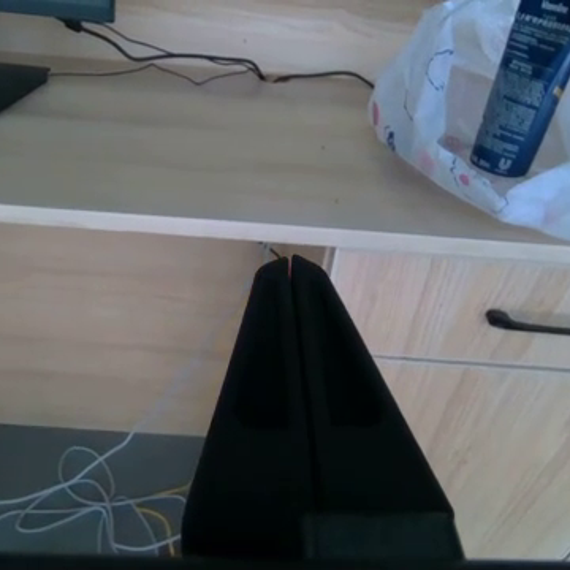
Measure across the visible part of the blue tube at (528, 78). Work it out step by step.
Actual size: about 6.3 cm
Opposite edges: (499, 65), (561, 93)
Size in pixels = sqrt((561 - 499)^2 + (93 - 65)^2) = 68 px
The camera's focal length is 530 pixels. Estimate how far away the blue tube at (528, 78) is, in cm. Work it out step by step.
Depth = focal length * actual size / size in pixels = 530 * 6.3 / 68 = 49.1 cm
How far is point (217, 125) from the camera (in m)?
0.628
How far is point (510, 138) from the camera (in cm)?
49.0
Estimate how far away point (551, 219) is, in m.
0.441
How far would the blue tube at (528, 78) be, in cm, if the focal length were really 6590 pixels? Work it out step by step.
Depth = focal length * actual size / size in pixels = 6590 * 6.3 / 68 = 610.5 cm
